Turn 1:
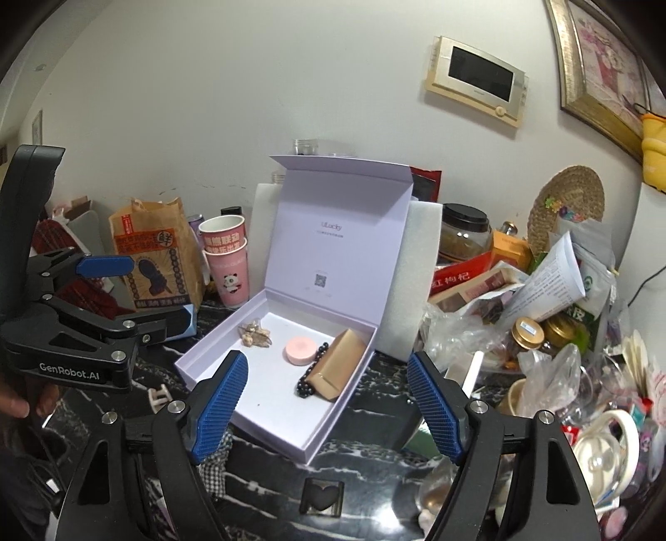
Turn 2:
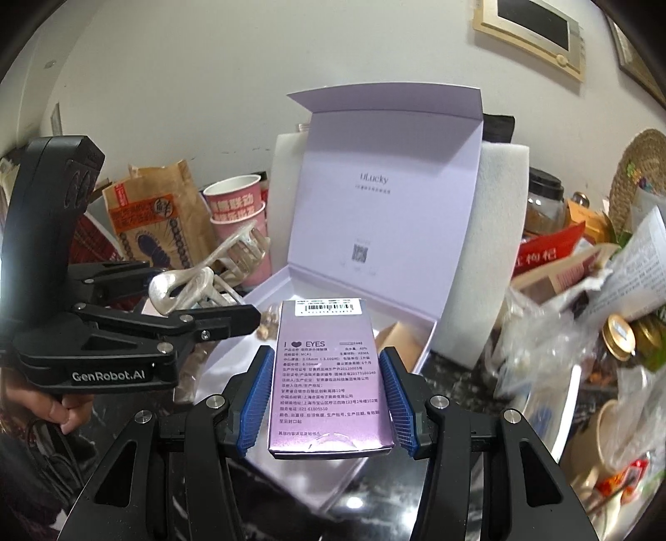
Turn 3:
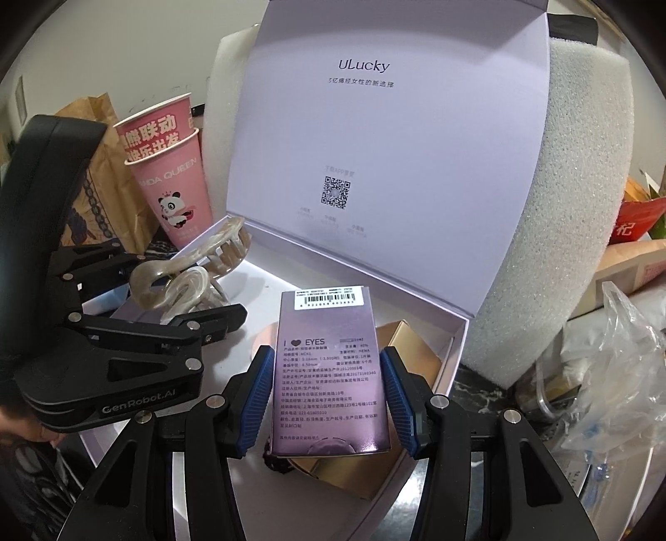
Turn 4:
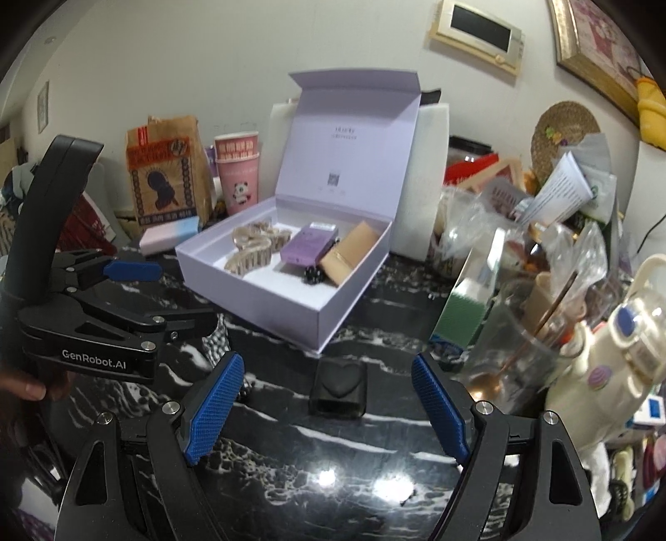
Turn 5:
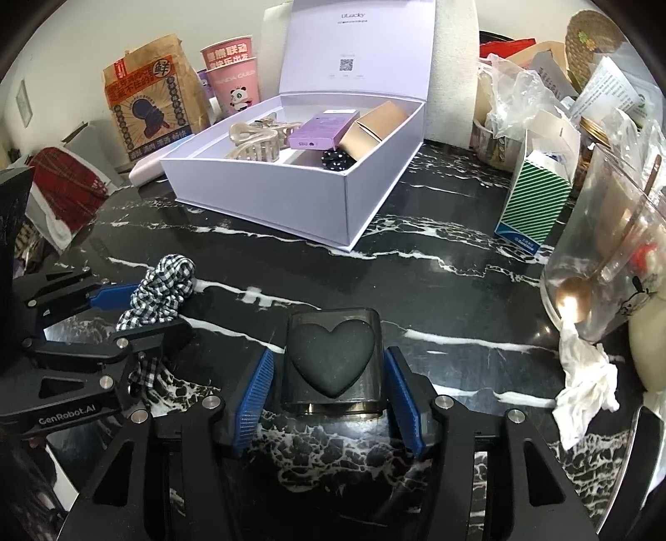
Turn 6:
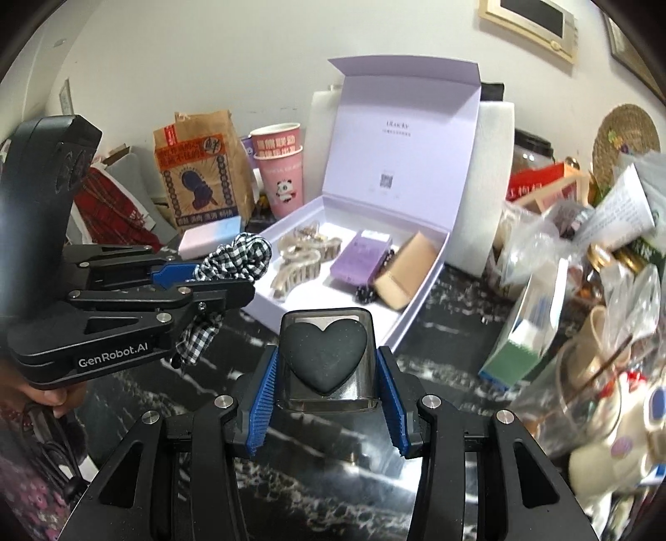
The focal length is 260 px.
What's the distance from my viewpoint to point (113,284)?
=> 0.123 m
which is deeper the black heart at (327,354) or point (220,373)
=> point (220,373)
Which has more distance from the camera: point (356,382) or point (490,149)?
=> point (490,149)
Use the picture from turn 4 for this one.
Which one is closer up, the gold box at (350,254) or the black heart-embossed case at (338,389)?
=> the black heart-embossed case
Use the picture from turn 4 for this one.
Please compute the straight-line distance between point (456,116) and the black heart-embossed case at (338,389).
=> 0.645 m
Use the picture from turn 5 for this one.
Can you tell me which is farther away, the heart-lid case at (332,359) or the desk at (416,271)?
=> the desk
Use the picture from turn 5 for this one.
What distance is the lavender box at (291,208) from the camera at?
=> 0.171 m
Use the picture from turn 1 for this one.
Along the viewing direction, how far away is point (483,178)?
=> 0.489 m
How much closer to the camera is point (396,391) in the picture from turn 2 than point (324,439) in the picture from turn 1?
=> 0.200 m
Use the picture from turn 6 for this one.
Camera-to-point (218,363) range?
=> 0.266 m
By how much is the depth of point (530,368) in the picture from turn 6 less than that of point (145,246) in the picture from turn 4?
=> 0.198 m
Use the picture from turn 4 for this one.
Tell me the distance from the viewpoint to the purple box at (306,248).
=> 0.335 m
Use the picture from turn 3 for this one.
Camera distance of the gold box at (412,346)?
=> 0.143 m
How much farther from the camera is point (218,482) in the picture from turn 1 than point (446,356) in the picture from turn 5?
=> 0.082 m
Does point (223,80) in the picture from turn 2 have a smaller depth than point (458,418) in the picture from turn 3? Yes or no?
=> no
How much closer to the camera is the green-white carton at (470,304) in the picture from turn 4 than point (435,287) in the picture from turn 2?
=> 0.044 m
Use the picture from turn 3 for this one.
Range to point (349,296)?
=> 0.138 m
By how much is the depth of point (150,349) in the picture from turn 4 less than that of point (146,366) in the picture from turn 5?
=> 0.032 m
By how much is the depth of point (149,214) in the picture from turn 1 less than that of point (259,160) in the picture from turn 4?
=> 0.100 m
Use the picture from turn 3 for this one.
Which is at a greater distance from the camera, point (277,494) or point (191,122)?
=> point (191,122)
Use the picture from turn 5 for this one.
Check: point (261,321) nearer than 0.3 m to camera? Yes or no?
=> yes
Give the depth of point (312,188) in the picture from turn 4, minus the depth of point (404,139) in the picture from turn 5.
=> 0.213 m
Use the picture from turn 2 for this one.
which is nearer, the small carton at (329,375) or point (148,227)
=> the small carton at (329,375)
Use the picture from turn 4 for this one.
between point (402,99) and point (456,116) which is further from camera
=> point (456,116)
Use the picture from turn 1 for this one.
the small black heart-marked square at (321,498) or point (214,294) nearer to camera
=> the small black heart-marked square at (321,498)
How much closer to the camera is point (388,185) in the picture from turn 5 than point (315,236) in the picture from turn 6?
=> 0.166 m
